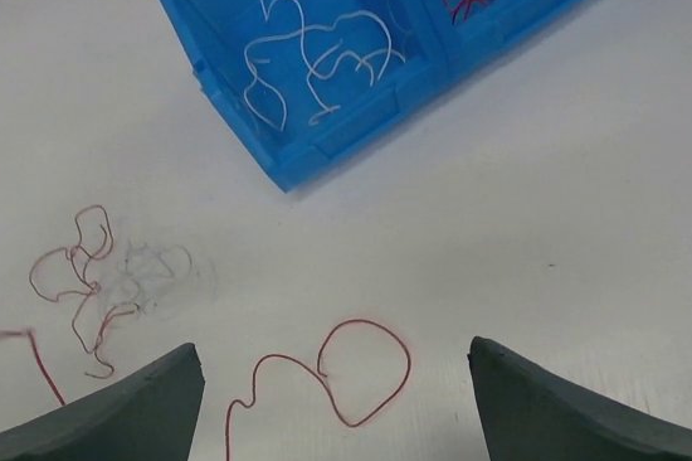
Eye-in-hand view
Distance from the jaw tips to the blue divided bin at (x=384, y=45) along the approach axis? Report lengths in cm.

33.4

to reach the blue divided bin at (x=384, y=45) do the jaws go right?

Yes

